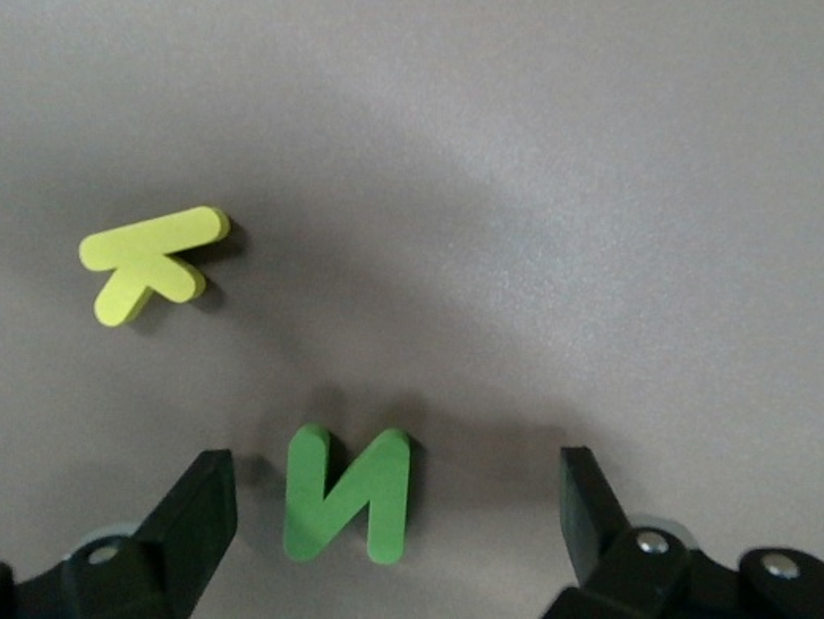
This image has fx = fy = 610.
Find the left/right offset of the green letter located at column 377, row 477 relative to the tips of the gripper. Should be 4 millimeters left.
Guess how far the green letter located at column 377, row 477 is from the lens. Roughly 145 millimeters from the viewpoint.
